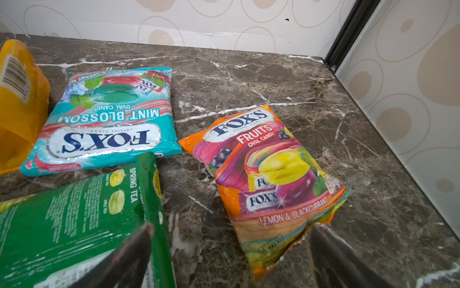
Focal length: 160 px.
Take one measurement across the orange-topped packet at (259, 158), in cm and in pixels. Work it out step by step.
Physical span ~ 13.8 cm
Edges: (235, 114), (302, 235)
Apparent span = sqrt((302 - 235)**2 + (235 - 114)**2) = 138 px
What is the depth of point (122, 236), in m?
0.117
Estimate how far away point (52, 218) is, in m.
0.118
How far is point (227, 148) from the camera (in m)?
0.159
